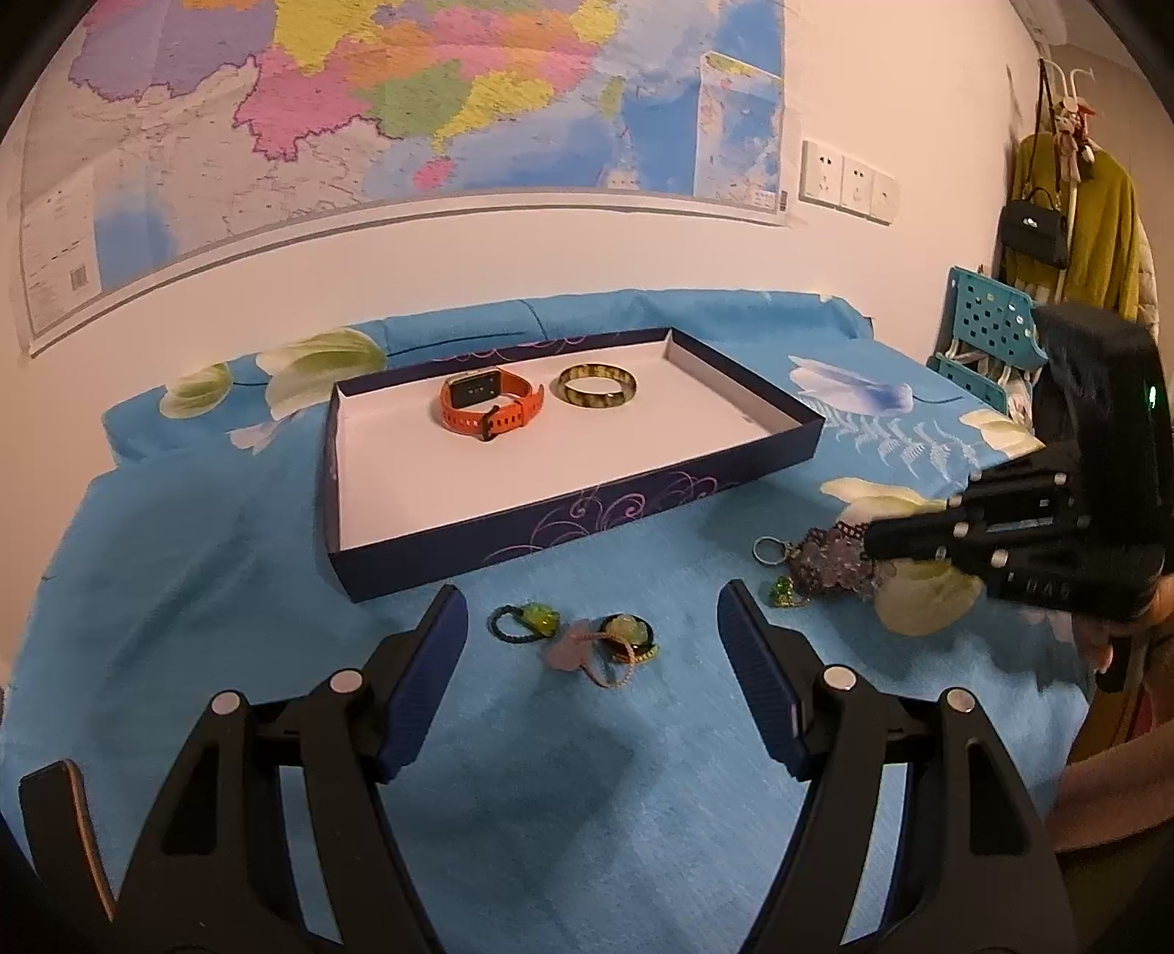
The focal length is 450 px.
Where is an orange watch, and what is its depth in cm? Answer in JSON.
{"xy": [470, 389], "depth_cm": 31.5}
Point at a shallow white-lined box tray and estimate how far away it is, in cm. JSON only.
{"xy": [422, 501], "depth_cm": 23.5}
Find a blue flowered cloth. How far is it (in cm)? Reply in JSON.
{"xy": [560, 813], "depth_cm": 11.5}
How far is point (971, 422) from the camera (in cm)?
35.6
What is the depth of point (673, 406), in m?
0.335
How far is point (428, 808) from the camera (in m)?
0.109
